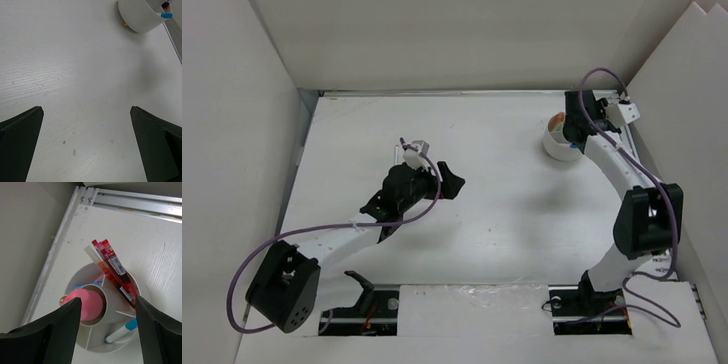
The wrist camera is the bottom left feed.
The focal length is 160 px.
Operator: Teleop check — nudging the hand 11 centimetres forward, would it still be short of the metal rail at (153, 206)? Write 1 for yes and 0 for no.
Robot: 1
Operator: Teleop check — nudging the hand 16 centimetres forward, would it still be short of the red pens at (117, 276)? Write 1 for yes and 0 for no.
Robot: 0
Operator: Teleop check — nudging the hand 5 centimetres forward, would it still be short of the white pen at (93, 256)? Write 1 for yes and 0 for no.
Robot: 1
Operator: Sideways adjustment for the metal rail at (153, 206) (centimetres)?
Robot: Looks like 9.7 centimetres right.
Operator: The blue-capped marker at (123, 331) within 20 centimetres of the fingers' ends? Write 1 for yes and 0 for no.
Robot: 1
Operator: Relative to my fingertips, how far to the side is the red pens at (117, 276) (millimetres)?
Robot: 11 millimetres right, approximately.
